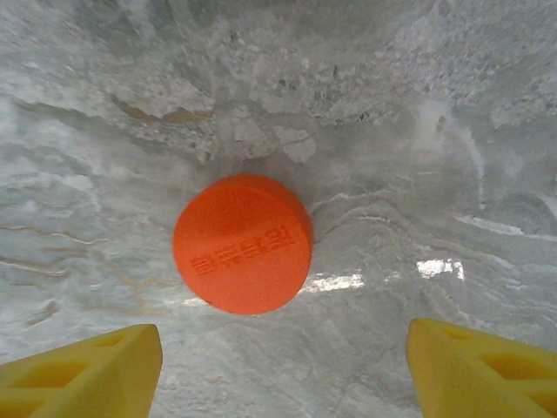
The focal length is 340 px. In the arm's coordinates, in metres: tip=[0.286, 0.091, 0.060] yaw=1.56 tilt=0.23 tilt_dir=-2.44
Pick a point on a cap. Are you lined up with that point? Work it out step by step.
Cap: at (242, 243)
Going straight down, the gripper lands at: (295, 286)
Offset right in the picture ≈ -0.018 m
Offset up in the picture ≈ 0.016 m
Picture right, in the arm's axes = (cos(yaw), sin(yaw)) = (cos(1.56), sin(1.56)) = (0.011, 1.000)
Picture up, in the arm's axes = (-sin(yaw), cos(yaw)) = (-1.000, 0.011)
Move = offset right · picture right + offset up · picture up = -0.018 · (0.011, 1.000) + 0.016 · (-1.000, 0.011) = (-0.016, -0.018) m
Goal = tip + move = (0.286, 0.091) + (-0.016, -0.018) = (0.270, 0.073) m
Length of the move = √((-0.016)² + (-0.018)²) = 0.024 m
Lined up (within 0.02 m)? 0.024 ≥ 0.02, so no
